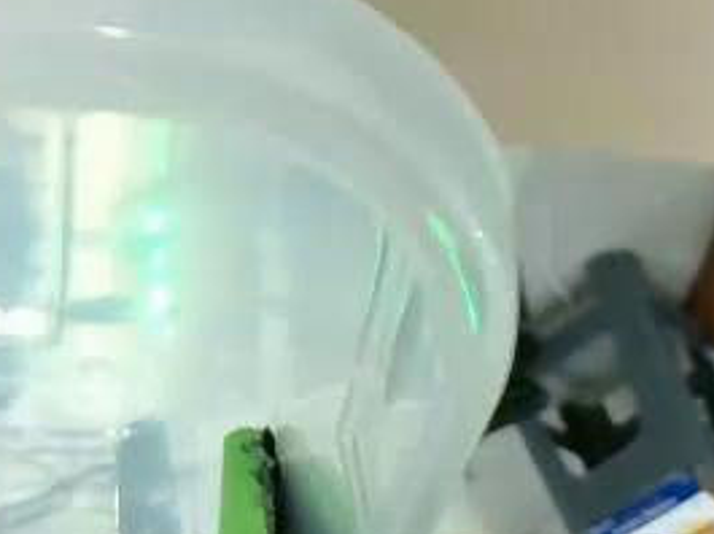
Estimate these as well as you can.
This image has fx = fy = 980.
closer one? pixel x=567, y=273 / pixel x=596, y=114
pixel x=596, y=114
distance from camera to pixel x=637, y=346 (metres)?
1.57 m.
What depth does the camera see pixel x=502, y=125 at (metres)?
The camera is 0.33 m from pixel x=502, y=125.
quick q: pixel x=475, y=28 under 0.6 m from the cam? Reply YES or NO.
YES
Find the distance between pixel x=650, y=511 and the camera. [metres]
Pixel x=650, y=511 sits about 1.43 m away.
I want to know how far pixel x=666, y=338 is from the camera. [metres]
I'd estimate 1.59 m.
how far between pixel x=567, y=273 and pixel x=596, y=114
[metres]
1.31 m or so.
